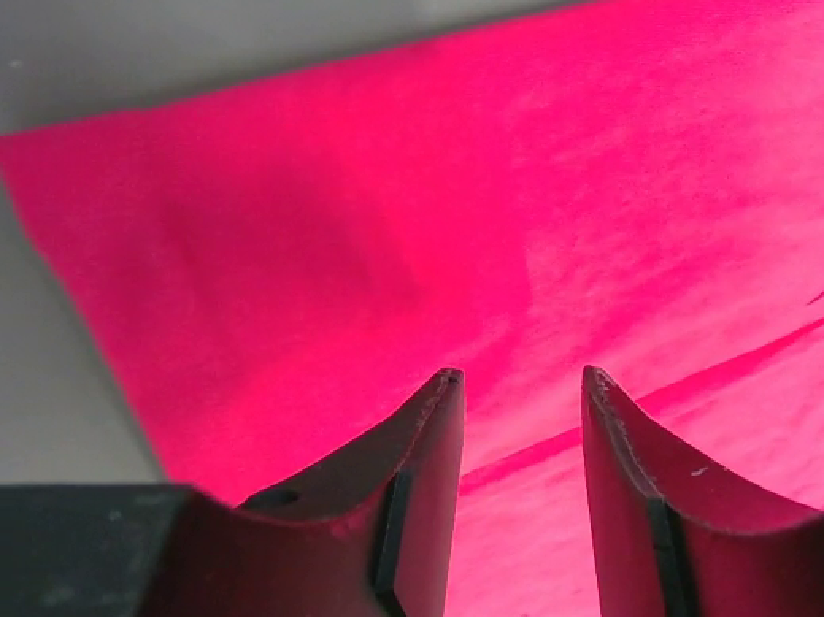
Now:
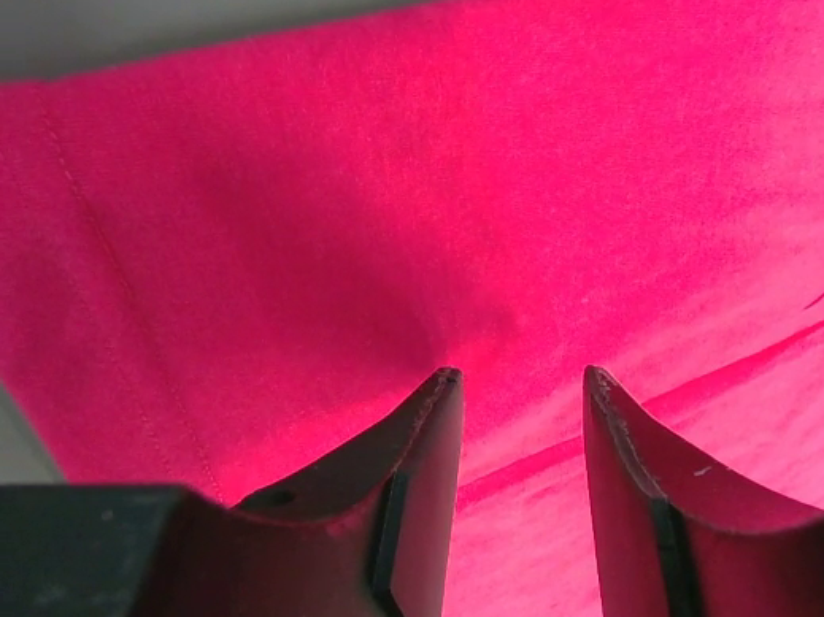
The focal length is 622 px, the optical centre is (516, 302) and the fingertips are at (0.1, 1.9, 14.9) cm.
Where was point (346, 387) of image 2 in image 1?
[377, 368]
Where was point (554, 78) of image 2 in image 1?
[551, 95]
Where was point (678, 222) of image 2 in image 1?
[676, 221]
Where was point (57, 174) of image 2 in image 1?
[150, 180]
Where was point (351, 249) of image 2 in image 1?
[380, 247]
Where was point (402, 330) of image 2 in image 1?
[424, 319]
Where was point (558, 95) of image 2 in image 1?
[555, 110]
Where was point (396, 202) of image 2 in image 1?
[418, 204]
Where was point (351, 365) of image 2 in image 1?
[380, 349]
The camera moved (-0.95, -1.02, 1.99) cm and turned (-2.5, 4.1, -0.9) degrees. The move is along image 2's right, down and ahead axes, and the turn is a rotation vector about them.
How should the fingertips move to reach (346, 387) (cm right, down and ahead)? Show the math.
Match in image 1: (377, 368)
Lens distortion: small
With the camera's turn undone = (377, 368) rotated by (2.5, -4.1, 0.9) degrees = (329, 339)
Shift in y = 339 - 387 = -48 px
Pixels from centre = 339 - 302 = 37 px
Depth = (focal length × move down - pixels from centre × move ahead) / shift = (622 × (-1.02) - 37 × 1.99) / (-48) = (-634.44 - 73.63) / (-48) = -708.07 / (-48) = 14.8 cm
Right of the camera = (x - centre x) × depth / focal length = (346 - 516) × 14.8 / 622 = -4.0 cm
Down from the camera = (y - centre y) × depth / focal length = (387 - 302) × 14.8 / 622 = 2.0 cm
Offset = (right, down, depth) - fingertips = (-4.0, 2.0, 14.8) - (0.1, 1.9, 14.9) = (-4.1, 0.1, -0.1) cm
If I closed now, would that point be between the fingertips? maybe
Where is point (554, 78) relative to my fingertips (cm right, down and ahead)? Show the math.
Match in image 1: (551, 95)
Lens distortion: small
With the camera's turn undone = (551, 95) rotated by (2.5, -4.1, 0.9) degrees = (510, 65)
Shift in x = 510 - 554 = -44 px
Pixels from centre = 510 - 516 = -6 px
Depth = (focal length × move right - pixels from centre × move ahead) / shift = (622 × (-0.95) - (-6) × 1.99) / (-44) = (-590.9 - (-11.94)) / (-44) = -578.96 / (-44) = 13.2 cm
Right of the camera = (x - centre x) × depth / focal length = (554 - 516) × 13.2 / 622 = 0.8 cm
Down from the camera = (y - centre y) × depth / focal length = (78 - 302) × 13.2 / 622 = -4.8 cm
Offset = (right, down, depth) - fingertips = (0.8, -4.8, 13.2) - (0.1, 1.9, 14.9) = (0.7, -6.7, -1.7) cm
If I closed now, would that point be between the fingertips? no
